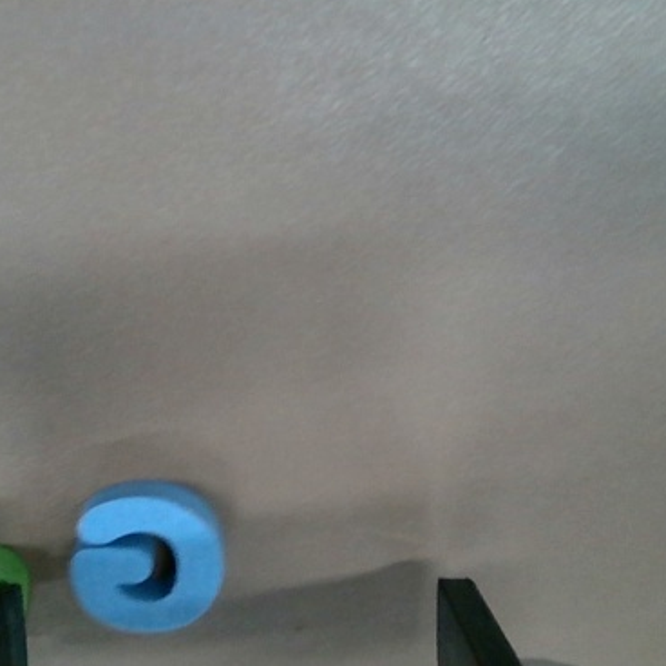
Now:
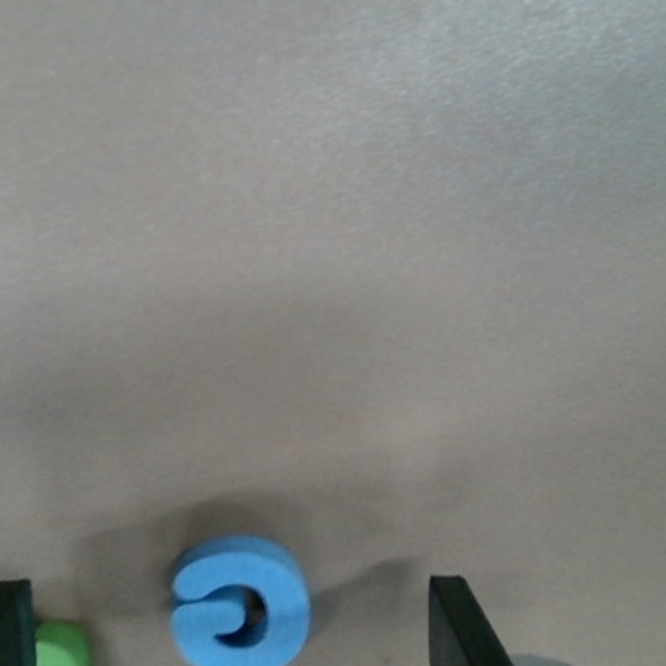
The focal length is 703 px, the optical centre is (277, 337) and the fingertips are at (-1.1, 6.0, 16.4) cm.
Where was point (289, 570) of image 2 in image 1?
[206, 523]
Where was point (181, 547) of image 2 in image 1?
[92, 486]
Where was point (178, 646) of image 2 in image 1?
[76, 593]
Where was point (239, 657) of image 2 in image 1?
[142, 610]
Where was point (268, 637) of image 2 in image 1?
[175, 592]
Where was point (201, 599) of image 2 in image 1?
[107, 545]
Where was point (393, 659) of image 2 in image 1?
[306, 626]
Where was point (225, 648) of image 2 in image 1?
[127, 599]
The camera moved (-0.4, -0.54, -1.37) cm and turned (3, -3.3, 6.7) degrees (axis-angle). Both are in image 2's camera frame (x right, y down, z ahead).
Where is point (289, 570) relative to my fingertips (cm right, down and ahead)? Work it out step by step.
Same point in image 1: (206, 523)
Lens distortion: small
Without the rotation = (206, 523) rotated by (-3, 3.3, -6.7) degrees = (270, 567)
Parallax in x = 270 − 289 = -19 px
Pixels from centre = 270 − 277 = -7 px
Depth = (focal length × move right − pixels from centre × move ahead) ÷ parallax = (703 × (-0.4) − (-7) × (-1.37)) ÷ (-19) = (-281.2 − 9.59) ÷ (-19) = -290.79 ÷ (-19) = 15.3 cm
Right of the camera = (x − centre x) × depth ÷ focal length = (289 − 277) × 15.3 ÷ 703 = 0.3 cm
Down from the camera = (y − centre y) × depth ÷ focal length = (570 − 337) × 15.3 ÷ 703 = 5.1 cm
Offset = (right, down, depth) − fingertips = (0.3, 5.1, 15.3) − (-1.1, 6.0, 16.4) = (1.4, -0.9, -1.1) cm
If I closed now, would that point be between the fingertips? yes
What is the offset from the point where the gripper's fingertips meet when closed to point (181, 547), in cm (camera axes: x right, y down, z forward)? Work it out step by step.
Same point in image 1: (92, 486)
Lens distortion: small
Without the rotation = (92, 486) rotated by (-3, 3.3, -6.7) degrees = (153, 541)
Parallax in x = 153 − 181 = -28 px
Pixels from centre = 153 − 277 = -124 px
Depth = (focal length × move right − pixels from centre × move ahead) ÷ parallax = (703 × (-0.4) − (-124) × (-1.37)) ÷ (-28) = (-281.2 − 169.88) ÷ (-28) = -451.08 ÷ (-28) = 16.1 cm
Right of the camera = (x − centre x) × depth ÷ focal length = (181 − 277) × 16.1 ÷ 703 = -2.2 cm
Down from the camera = (y − centre y) × depth ÷ focal length = (547 − 337) × 16.1 ÷ 703 = 4.8 cm
Offset = (right, down, depth) − fingertips = (-2.2, 4.8, 16.1) − (-1.1, 6.0, 16.4) = (-1.1, -1.2, -0.3) cm
If I closed now, would that point be between the fingertips? maybe
